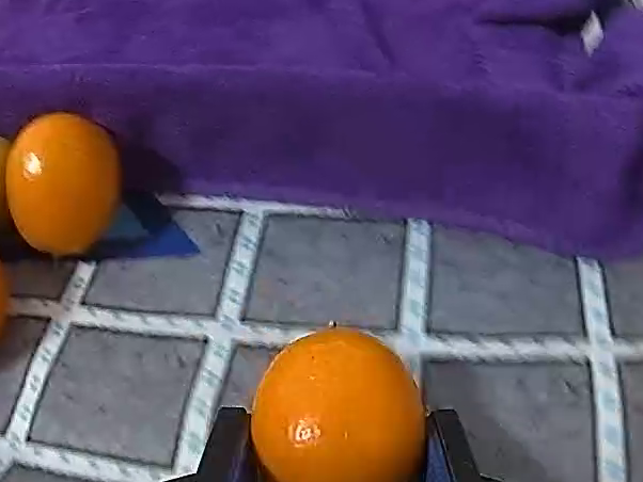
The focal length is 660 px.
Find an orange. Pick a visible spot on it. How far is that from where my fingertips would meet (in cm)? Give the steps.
Where the fingertips would meet: pixel (342, 443), depth: about 12.9 cm
Orange: pixel (339, 413), depth: about 10.4 cm
Forward = object depth - fingertip depth = 10.4 - 12.9 = -2.5 cm
Right of the fingertips: about -0.1 cm
Down from the fingertips: about -1.2 cm
Total distance = sqrt(forward^2 + right^2 + down^2) = sqrt((-2.5)^2 + (-0.1)^2 + (-1.2)^2) = 2.8 cm
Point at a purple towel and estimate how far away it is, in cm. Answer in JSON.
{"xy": [250, 14], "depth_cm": 23.0}
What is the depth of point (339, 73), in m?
0.15
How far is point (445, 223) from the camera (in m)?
0.17
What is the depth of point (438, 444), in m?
0.10
